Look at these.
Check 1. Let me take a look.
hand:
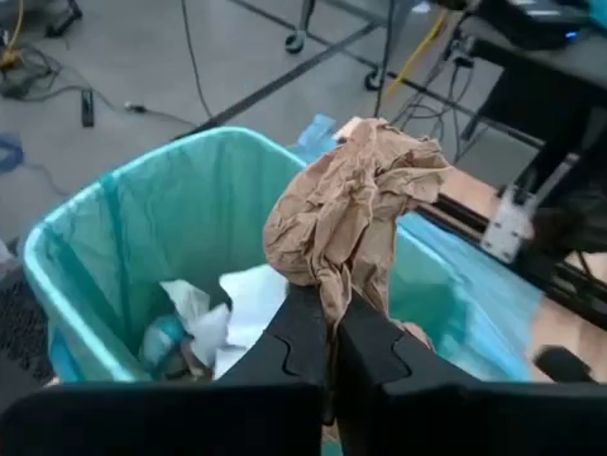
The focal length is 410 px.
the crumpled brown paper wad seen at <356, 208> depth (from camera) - 10.0 cm
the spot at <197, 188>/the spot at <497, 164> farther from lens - the spot at <497, 164>
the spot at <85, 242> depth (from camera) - 25.6 cm
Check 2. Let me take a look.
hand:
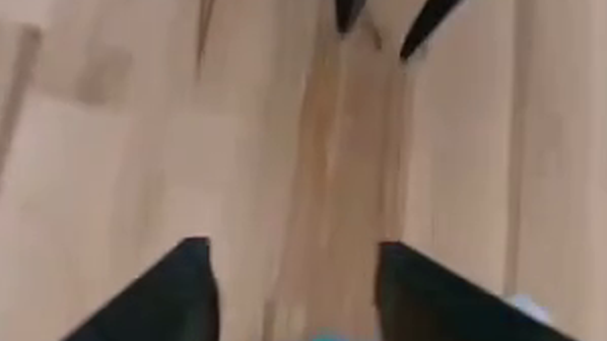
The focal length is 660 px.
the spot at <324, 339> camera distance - 27.3 cm
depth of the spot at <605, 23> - 36.0 cm
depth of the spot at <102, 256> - 26.0 cm
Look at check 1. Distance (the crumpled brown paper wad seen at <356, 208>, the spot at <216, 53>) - 275.7 cm
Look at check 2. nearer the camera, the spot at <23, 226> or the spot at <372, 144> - the spot at <23, 226>
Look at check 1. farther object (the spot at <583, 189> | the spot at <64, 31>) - the spot at <64, 31>
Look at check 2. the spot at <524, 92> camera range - 33.5 cm
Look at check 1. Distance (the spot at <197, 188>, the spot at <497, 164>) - 219.5 cm
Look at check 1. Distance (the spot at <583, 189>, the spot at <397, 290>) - 42.4 cm
